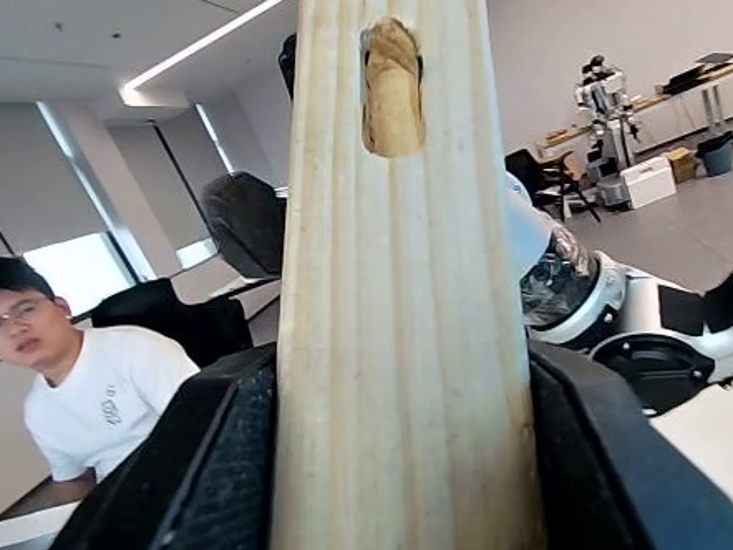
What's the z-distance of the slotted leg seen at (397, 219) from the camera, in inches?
3.3 in.
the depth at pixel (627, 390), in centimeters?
6.8 cm.
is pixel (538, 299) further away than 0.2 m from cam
Yes.
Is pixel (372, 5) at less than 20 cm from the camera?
Yes.
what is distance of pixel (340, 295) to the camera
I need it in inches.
3.2 in.
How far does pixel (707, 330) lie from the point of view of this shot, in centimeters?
29.3 cm.
